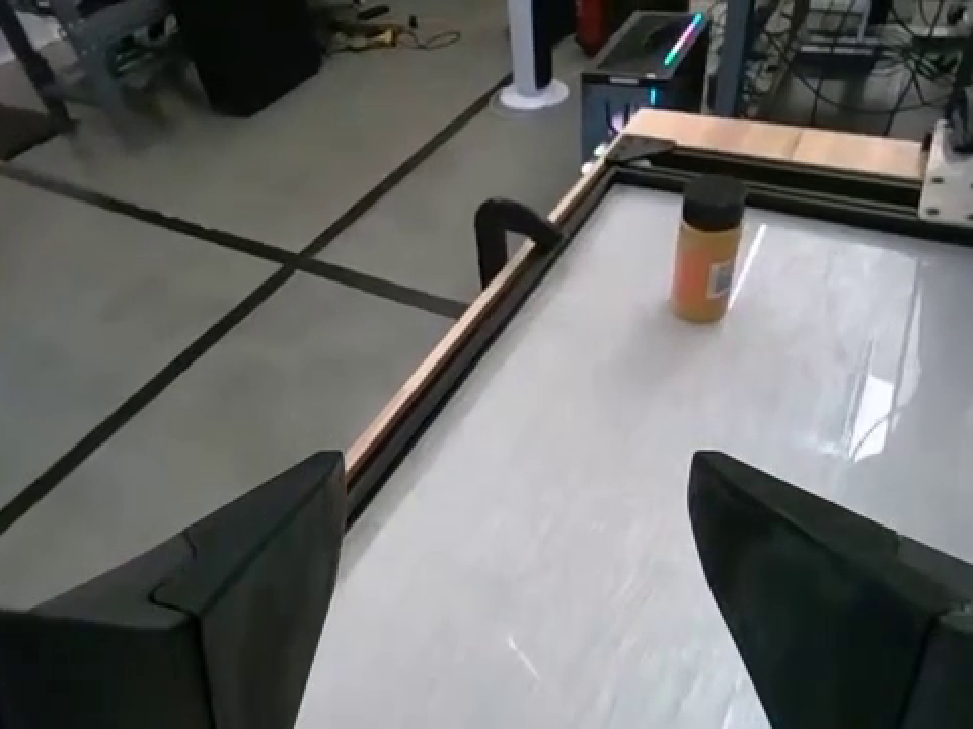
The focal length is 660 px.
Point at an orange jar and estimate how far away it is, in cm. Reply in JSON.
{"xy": [714, 193], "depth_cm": 48.8}
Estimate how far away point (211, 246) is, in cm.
247.4
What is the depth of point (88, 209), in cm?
280.0
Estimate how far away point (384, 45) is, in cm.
372.6
